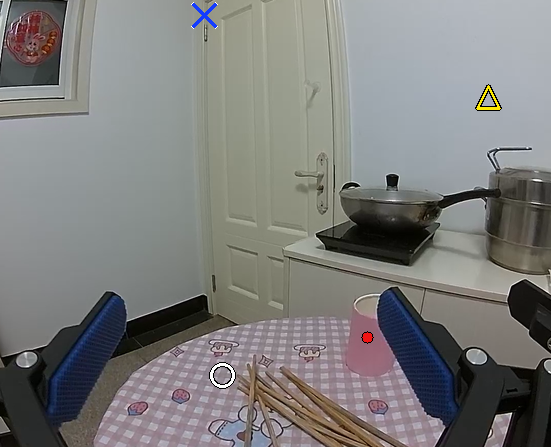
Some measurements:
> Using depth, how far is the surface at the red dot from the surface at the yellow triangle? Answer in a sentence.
The straight-line distance between the surface at the red dot and the surface at the yellow triangle is 91.0 centimetres.
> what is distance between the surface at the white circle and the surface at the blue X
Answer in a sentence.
The vector from the surface at the white circle to the surface at the blue X has a length of 193.0 centimetres.
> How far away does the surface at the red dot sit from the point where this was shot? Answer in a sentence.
The range from the camera to the surface at the red dot is 42.6 centimetres.
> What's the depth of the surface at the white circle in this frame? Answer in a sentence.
Along the camera's viewing axis, the surface at the white circle is 44.9 centimetres out.
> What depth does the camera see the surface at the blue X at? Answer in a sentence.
Measured from the camera, the surface at the blue X is 159.6 centimetres away.
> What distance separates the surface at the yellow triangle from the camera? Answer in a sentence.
The surface at the yellow triangle is at a depth of 82.0 centimetres.
